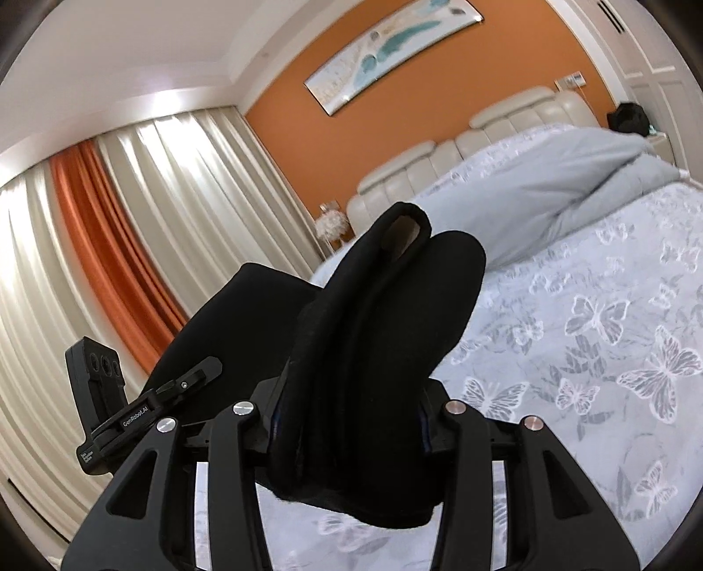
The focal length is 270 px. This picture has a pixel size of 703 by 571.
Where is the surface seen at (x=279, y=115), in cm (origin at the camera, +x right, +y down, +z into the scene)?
(-63.4, -152.7, 203.6)

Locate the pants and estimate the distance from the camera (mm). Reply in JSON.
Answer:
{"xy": [387, 334], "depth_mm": 89}

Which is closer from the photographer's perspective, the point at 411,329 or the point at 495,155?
the point at 411,329

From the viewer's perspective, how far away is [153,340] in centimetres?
118.1

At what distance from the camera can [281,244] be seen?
2110 millimetres

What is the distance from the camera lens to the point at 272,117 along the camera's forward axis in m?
2.075

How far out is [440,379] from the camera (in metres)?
0.505

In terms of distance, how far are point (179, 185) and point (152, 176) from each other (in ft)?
0.741

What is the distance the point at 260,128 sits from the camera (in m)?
2.193

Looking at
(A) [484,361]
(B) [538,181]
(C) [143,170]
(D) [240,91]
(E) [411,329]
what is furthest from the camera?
(D) [240,91]

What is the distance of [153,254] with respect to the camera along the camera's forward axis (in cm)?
130.1

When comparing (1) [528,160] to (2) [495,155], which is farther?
(2) [495,155]

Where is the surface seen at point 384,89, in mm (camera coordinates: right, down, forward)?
(246, -1382, 1540)

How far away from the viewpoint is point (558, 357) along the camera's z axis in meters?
0.349

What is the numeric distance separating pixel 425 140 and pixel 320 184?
3.287 feet

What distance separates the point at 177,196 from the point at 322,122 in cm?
125.8

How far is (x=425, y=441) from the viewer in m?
0.069

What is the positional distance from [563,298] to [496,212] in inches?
12.45
